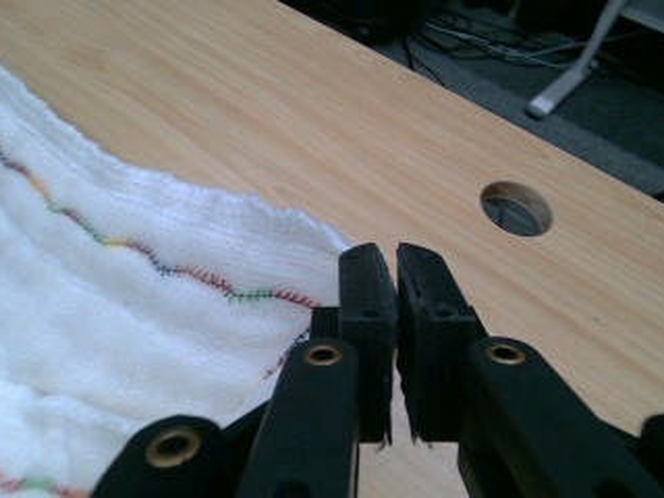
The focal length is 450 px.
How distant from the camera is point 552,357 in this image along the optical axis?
0.762ft

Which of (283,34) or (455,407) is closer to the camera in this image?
(455,407)

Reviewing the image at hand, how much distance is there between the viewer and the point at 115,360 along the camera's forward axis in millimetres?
205

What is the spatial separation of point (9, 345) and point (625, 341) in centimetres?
30.9

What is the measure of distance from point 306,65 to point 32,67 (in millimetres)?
199

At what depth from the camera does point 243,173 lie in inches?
11.37

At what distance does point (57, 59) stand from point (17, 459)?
286 millimetres

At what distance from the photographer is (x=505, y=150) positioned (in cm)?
33.2

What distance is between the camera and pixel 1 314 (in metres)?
0.213

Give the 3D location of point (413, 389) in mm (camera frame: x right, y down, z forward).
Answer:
(15, 25, 80)

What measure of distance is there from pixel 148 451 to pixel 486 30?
2.124 metres

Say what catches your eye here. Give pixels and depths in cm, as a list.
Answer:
- cloth (67, 312): 21.3 cm

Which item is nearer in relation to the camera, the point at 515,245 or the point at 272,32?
the point at 515,245

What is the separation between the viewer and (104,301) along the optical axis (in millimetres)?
216

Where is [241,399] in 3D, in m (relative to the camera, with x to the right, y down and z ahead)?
(-0.039, 0.066, 0.198)

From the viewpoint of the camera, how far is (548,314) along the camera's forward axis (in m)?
0.249

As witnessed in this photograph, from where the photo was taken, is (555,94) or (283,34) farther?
(555,94)

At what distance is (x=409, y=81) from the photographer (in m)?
0.373
